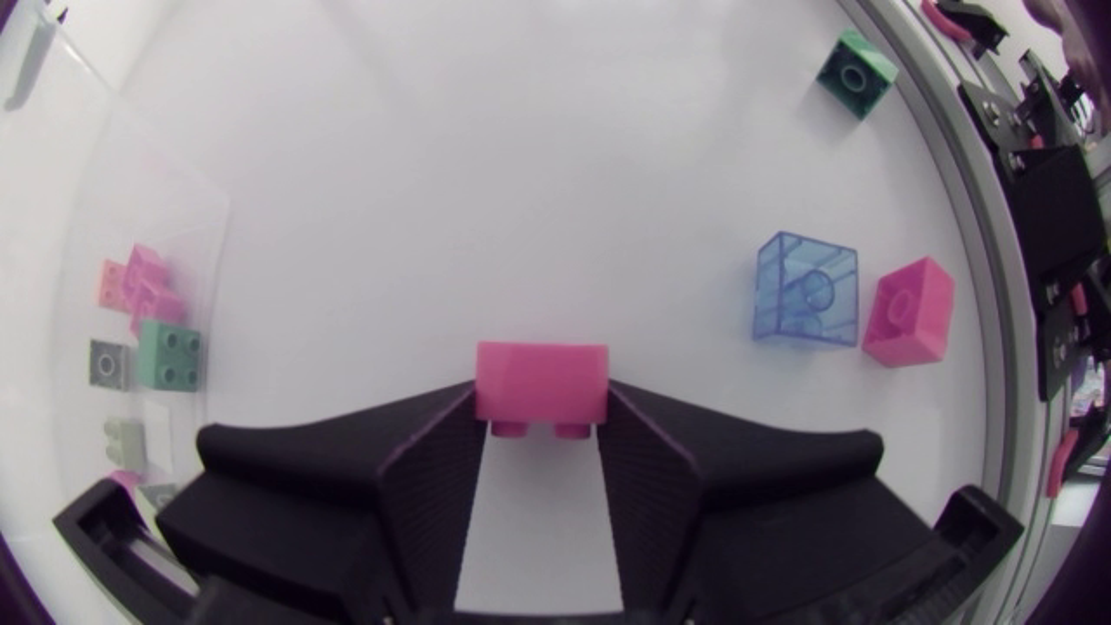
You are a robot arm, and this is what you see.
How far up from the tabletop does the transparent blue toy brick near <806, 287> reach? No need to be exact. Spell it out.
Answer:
Two centimetres.
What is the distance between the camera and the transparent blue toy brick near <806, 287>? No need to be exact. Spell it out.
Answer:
Ten centimetres.
